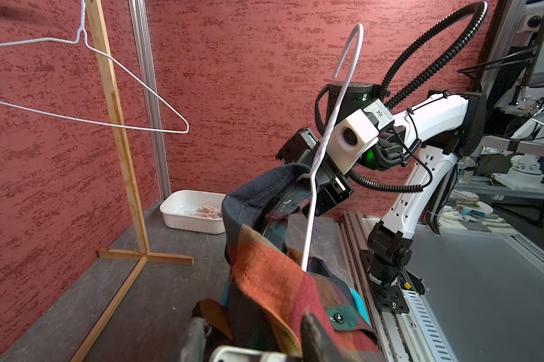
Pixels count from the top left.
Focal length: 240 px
For alignment with the cloth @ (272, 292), what lateral step should the arm take? A rough figure will do. Write numbers in words.
Answer: One centimetre to the right
How far away along the pointing direction is the cloth from the gripper fingertips? A rough figure will do. Write numbers in words.
Answer: Two centimetres
